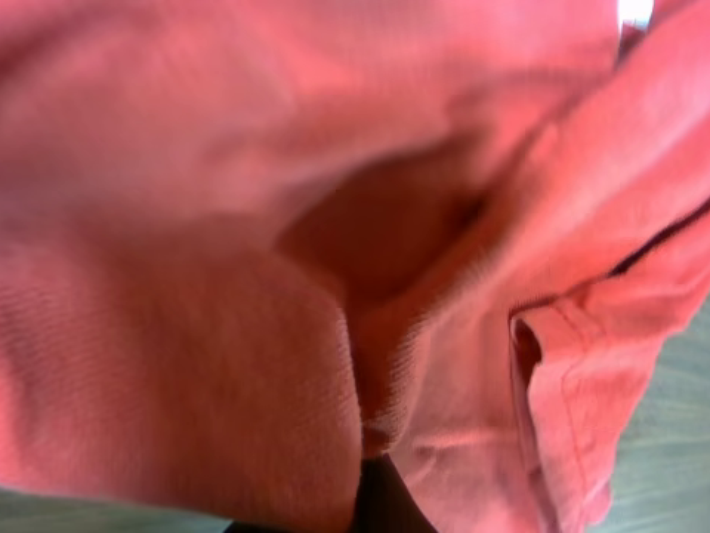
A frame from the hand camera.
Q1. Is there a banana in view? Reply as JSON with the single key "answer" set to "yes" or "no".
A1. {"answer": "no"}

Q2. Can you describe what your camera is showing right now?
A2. A crumpled red cloth fills most of the close-up view, with a greyish surface beneath it and dark gripper tips at the bottom edge.

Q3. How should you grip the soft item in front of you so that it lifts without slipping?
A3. Pinch a raised fold firmly.

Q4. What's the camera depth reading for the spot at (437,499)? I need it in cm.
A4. about 11.8cm

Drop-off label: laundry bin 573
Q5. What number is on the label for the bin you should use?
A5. The bin's number is 573.

